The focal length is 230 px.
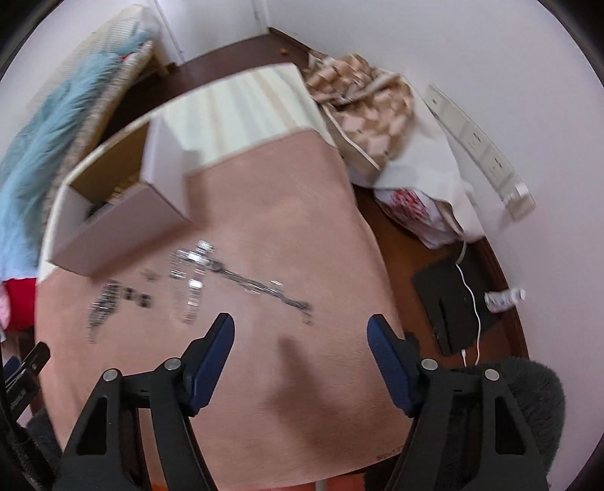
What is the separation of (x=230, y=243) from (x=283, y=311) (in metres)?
0.076

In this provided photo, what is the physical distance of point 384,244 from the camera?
644 millimetres

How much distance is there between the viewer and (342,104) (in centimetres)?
61.8

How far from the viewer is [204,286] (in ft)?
0.616

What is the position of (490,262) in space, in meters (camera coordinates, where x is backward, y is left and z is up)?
(-0.526, -0.569, -0.017)

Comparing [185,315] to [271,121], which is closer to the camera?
[185,315]

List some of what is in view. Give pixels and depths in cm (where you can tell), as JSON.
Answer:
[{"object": "small bottle", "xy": [504, 298]}, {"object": "white cable", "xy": [478, 317]}, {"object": "thin chain", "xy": [264, 289]}, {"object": "box", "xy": [113, 233], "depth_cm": 17.2}]

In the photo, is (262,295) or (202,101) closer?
(262,295)

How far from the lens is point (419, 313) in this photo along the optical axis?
0.567 m

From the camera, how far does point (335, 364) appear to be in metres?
0.157

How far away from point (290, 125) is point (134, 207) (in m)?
0.191

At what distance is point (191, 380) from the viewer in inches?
2.59

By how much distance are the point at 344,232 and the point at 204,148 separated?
19.9cm

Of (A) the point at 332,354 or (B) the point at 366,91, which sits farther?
(B) the point at 366,91

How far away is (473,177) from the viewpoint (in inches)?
19.18

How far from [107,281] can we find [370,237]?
294 mm

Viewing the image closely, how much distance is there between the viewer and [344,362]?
15.7 centimetres

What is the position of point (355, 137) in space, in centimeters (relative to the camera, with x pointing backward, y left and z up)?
(-56.9, -15.2, 32.9)
